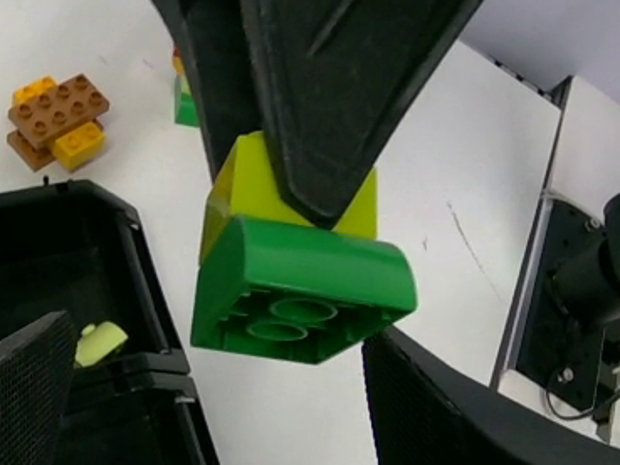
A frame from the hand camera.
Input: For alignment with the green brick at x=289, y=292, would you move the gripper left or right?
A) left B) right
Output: B) right
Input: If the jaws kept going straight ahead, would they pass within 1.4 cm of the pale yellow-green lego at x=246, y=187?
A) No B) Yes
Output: A) No
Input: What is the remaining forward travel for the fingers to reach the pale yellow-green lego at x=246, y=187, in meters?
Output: 0.012 m
